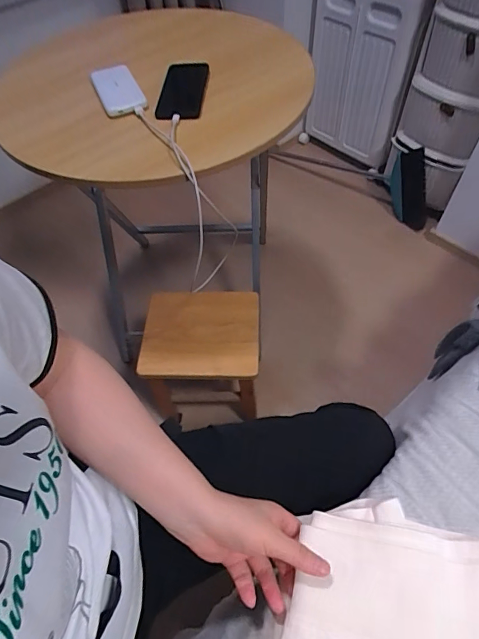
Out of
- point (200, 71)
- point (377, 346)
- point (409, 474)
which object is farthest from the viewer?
point (377, 346)

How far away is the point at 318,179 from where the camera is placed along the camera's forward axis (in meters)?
1.79

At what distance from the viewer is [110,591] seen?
0.37 metres

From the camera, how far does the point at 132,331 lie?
1224 mm

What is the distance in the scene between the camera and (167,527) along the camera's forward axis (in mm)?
399

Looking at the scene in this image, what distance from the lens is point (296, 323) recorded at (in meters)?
1.28

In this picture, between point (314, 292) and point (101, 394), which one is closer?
point (101, 394)

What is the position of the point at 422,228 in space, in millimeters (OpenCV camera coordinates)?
(658, -326, 1485)

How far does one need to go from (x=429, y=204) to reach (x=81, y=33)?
4.070 feet

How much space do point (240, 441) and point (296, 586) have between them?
196 millimetres

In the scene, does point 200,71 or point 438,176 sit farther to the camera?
point 438,176

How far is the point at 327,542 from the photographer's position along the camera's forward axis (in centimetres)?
42.0

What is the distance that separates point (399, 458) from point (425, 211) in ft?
4.15

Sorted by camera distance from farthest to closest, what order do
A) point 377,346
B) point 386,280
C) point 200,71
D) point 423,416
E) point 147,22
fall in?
point 386,280 → point 377,346 → point 147,22 → point 200,71 → point 423,416

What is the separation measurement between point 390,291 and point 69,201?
1.08 meters

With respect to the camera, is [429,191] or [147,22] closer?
[147,22]

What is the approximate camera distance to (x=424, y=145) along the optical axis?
1.37 metres

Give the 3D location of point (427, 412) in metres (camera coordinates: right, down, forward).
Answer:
(0.260, 0.129, 0.571)

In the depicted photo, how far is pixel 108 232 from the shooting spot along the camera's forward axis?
3.790ft

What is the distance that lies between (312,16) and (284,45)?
99.9cm

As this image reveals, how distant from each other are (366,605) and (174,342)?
64.6 centimetres

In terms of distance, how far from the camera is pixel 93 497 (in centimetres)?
35.5

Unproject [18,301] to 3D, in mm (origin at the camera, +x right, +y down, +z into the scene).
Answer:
(-182, -15, 340)
